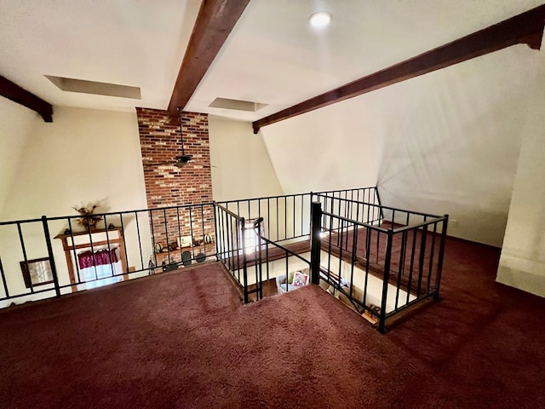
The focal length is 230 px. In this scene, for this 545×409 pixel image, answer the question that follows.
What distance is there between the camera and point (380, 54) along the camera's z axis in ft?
7.73

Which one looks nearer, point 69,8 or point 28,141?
point 69,8

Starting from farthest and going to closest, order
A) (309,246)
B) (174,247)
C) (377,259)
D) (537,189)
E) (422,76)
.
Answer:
(174,247) > (309,246) > (377,259) > (422,76) > (537,189)

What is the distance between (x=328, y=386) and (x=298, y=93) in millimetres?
3636

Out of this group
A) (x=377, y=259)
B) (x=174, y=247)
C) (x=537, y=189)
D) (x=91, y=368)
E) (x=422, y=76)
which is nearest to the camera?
(x=91, y=368)

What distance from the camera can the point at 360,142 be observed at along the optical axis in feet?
13.4

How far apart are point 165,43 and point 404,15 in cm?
210

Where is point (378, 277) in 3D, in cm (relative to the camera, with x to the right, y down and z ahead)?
(145, 100, 310)

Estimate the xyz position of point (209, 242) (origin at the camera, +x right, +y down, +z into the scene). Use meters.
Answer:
(-1.56, 0.93, 5.59)

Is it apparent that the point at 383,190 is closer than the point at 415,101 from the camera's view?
No

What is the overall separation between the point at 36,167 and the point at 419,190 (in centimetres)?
738

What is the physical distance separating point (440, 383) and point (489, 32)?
268cm

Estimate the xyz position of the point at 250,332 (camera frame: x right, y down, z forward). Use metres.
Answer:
(-0.18, 1.05, 1.86)

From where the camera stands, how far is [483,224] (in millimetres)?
3635

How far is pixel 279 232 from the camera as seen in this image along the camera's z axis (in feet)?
24.9

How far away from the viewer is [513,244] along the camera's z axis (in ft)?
7.51

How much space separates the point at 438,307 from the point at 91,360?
2.95m

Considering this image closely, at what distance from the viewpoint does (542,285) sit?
218cm

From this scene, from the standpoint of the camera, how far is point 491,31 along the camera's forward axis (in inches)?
73.6

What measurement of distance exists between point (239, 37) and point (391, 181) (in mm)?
3719

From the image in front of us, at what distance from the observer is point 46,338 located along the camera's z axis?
1857 millimetres

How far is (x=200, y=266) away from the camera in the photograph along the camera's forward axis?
3090mm

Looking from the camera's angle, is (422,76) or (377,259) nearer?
(422,76)
